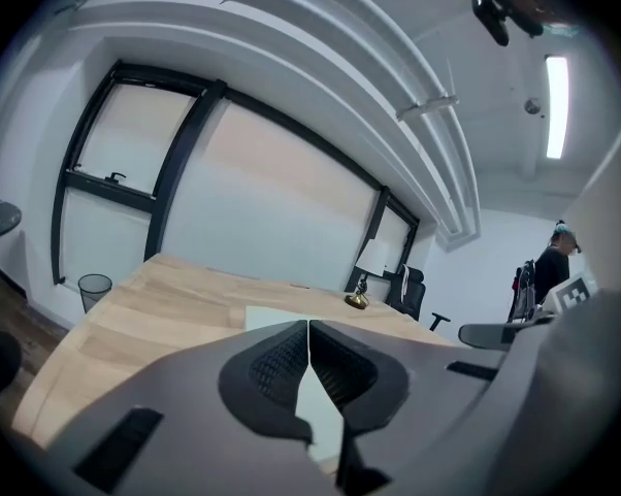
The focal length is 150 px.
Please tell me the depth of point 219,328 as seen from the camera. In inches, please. 11.8 inches.
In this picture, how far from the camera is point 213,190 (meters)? 0.817 meters.
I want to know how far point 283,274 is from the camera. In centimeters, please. 115.7 centimeters.
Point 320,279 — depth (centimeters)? 133.5 centimeters.
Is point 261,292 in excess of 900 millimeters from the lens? No.
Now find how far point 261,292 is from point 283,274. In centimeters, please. 58.8 centimeters.
